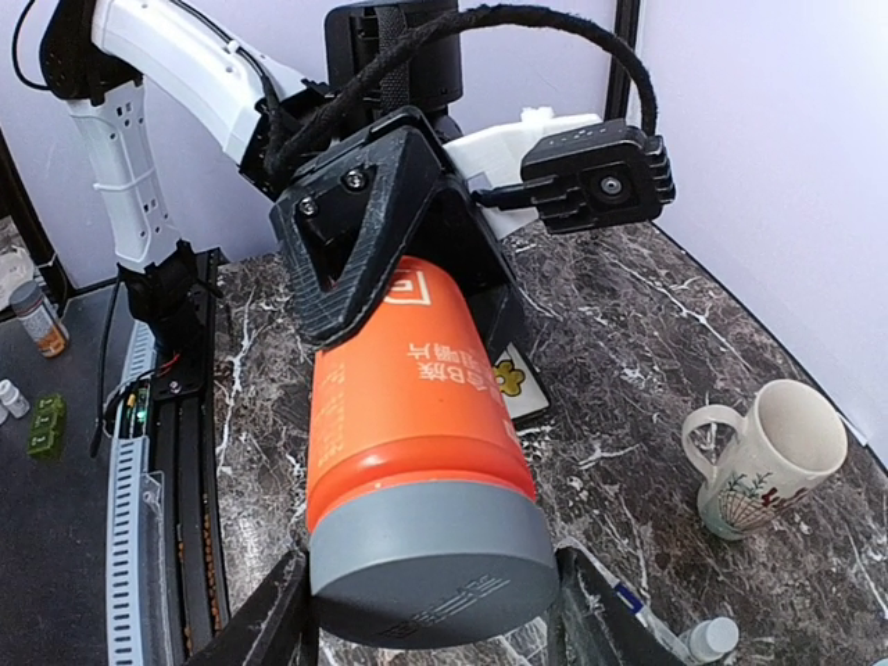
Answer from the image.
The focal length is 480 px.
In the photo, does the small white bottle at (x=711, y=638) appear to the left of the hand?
no

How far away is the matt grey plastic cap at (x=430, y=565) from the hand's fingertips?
2.6 centimeters

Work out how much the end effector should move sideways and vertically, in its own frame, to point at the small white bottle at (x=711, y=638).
right 19.9 centimeters; down 21.6 centimeters

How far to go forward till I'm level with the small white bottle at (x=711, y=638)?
7.1 centimeters

